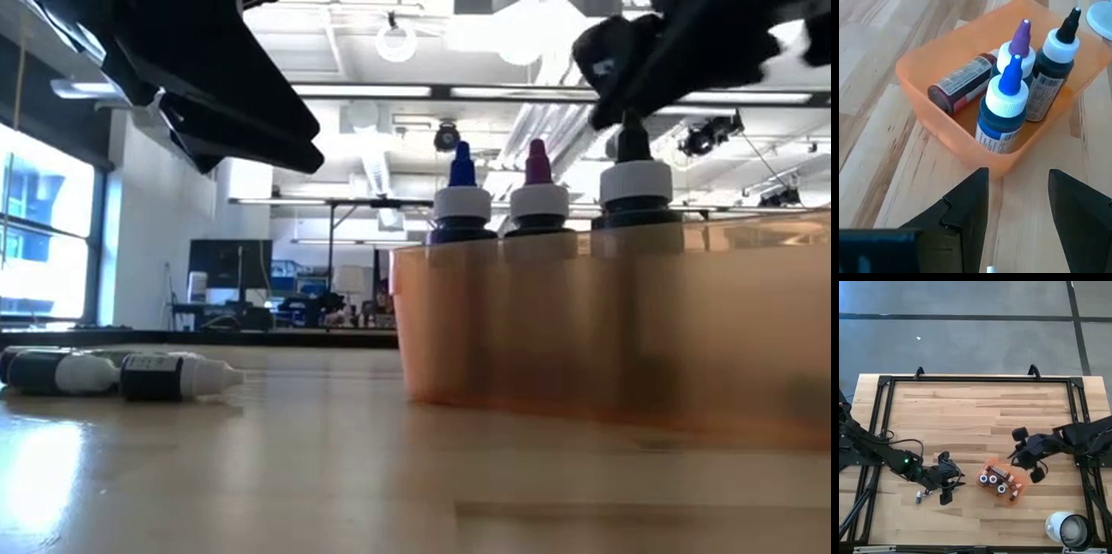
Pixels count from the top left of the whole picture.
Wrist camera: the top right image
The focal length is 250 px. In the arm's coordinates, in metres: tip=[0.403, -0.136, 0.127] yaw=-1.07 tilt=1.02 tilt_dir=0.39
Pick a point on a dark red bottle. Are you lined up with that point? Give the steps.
Dark red bottle: at (959, 80)
Going straight down, the gripper lands at: (987, 248)
Offset right in the picture ~ -0.040 m
Offset up in the picture ~ 0.133 m
Picture right, in the arm's axes = (cos(yaw), sin(yaw)) = (cos(-1.07), sin(-1.07)) = (0.480, -0.877)
Picture up, in the arm's axes = (-sin(yaw), cos(yaw)) = (0.877, 0.480)
Move = offset right * picture right + offset up * picture up = -0.040 * (0.480, -0.877) + 0.133 * (0.877, 0.480) = (0.097, 0.099) m
Goal = tip + move = (0.403, -0.136) + (0.097, 0.099) = (0.500, -0.037) m
Distance to move = sqrt(0.097**2 + 0.099**2) = 0.139 m
Lined up (within 0.02 m)? 0.139 >= 0.02, so no
